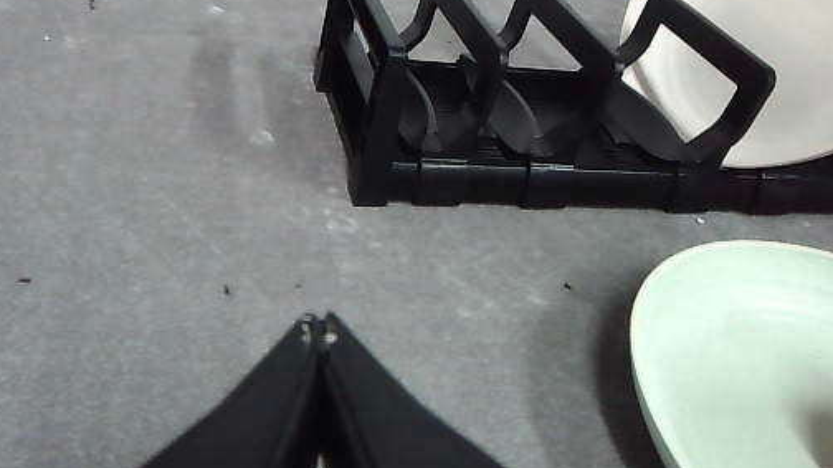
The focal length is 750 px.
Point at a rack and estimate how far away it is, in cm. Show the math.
Pixel: (473, 129)
Opposite edges: (314, 76), (774, 87)
Size in pixels = √((774 - 314)² + (87 - 76)²) = 460 px
Real size ≈ 22.7 cm
Distance = focal length × real size / size in pixels = 750 × 22.7 / 460 = 37.0 cm
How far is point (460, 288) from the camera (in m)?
0.311
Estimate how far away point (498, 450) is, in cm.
24.9
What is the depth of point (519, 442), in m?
0.254
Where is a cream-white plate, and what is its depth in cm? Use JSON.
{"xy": [733, 318], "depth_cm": 31.2}
